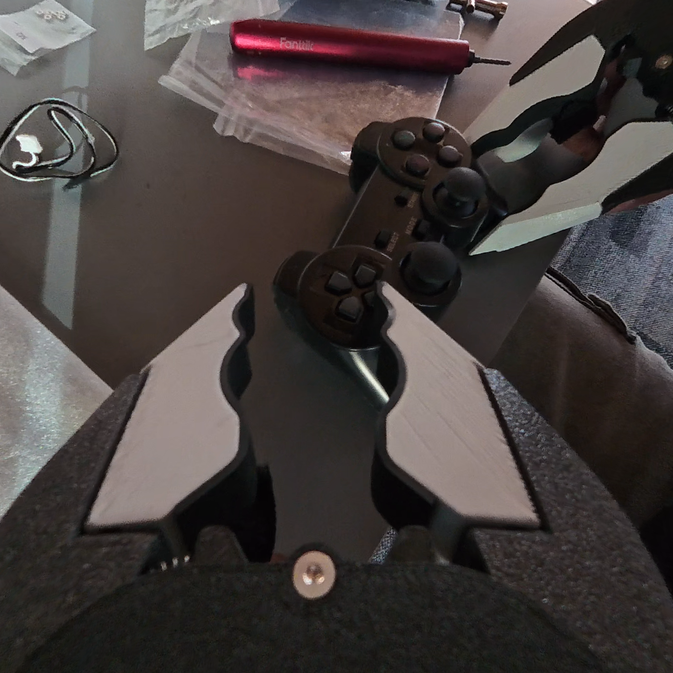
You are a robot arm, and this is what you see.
Question: Compare the depth of point (542, 390) and point (649, 243). Which is farther?
a) point (542, 390) b) point (649, 243)
Answer: b) point (649, 243)

Question: depth of point (550, 211)
a) 41.4 cm b) 19.9 cm
Answer: b) 19.9 cm

Question: Looking at this photo, what's the depth of point (232, 297)?
a) 12.1 cm b) 5.6 cm c) 57.1 cm d) 26.3 cm
Answer: a) 12.1 cm

Question: Of point (85, 306) and point (623, 405), is the latter farther from the camera?
a) Yes b) No
Answer: a) Yes

Question: Find the distance between point (429, 503) and the camera.
a) 10.8 cm b) 4.3 cm c) 6.8 cm
Answer: c) 6.8 cm

Question: distance point (649, 243) and point (232, 297)
a) 68.7 cm b) 156.7 cm c) 103.8 cm
Answer: b) 156.7 cm

